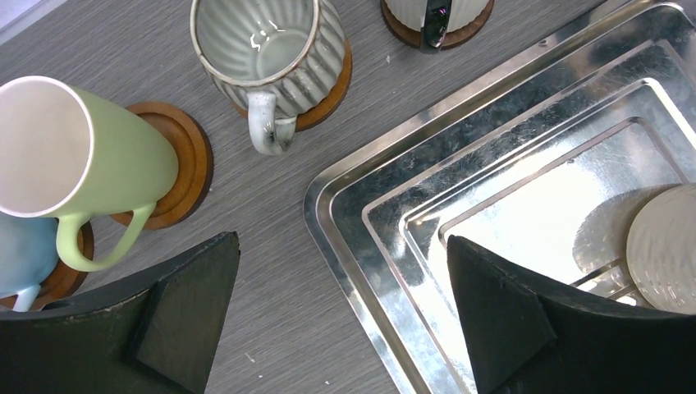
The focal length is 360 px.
The blue cup: nearer than 200 mm to the end effector's fingertips? Return a boolean. False
The orange-brown coaster at [177, 126]: nearer than 94 mm to the end effector's fingertips? Return a boolean. False
